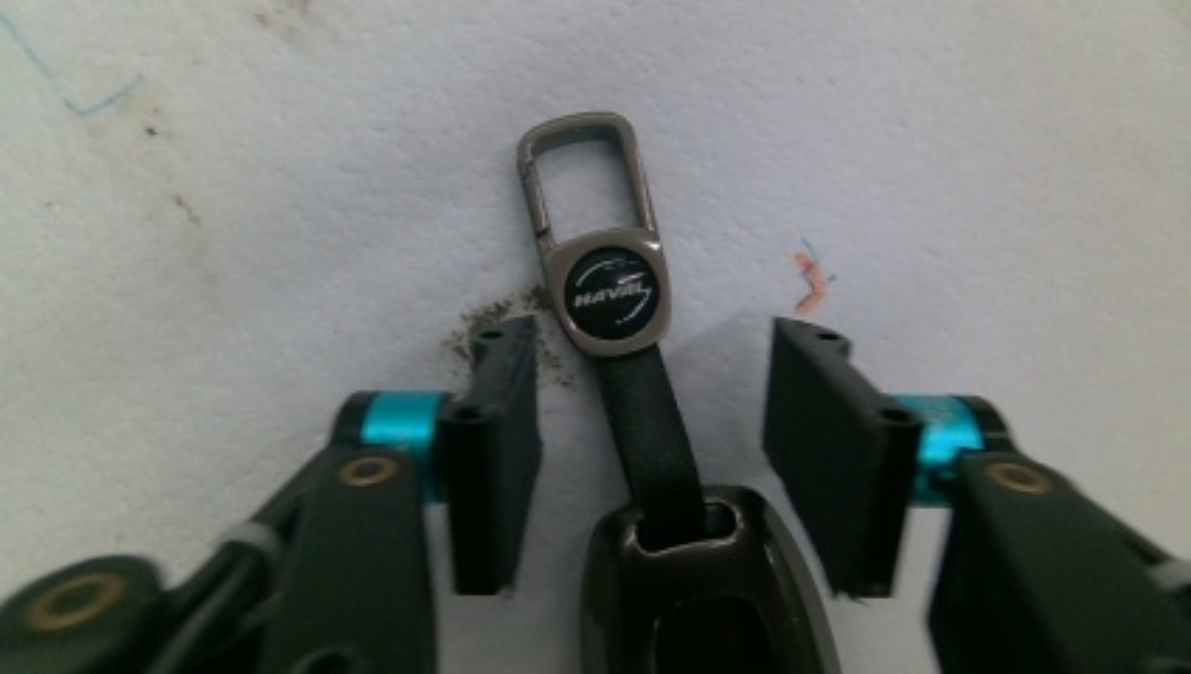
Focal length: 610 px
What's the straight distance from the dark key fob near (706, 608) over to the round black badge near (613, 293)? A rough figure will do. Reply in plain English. Roughly 5 centimetres in a straight line.
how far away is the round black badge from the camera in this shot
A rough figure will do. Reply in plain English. That's 10 centimetres.
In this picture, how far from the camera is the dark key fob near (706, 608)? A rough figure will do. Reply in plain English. 9 centimetres.
